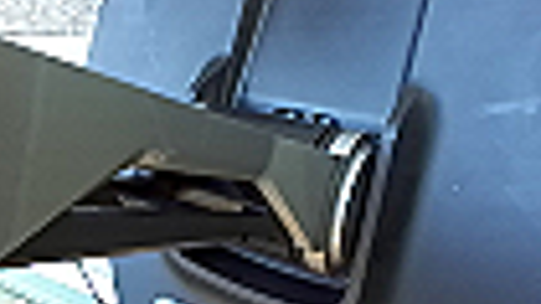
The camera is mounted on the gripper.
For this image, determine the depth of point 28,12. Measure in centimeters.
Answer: Maybe 103.7 centimeters.
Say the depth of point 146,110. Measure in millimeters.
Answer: 182 millimeters from the camera.
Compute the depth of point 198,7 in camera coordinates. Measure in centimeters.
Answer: About 54.8 centimeters.
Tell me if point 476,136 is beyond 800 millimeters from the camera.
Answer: No
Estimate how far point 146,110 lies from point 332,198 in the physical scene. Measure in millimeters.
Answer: Somewhere around 197 millimeters.
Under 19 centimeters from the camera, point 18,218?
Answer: Yes
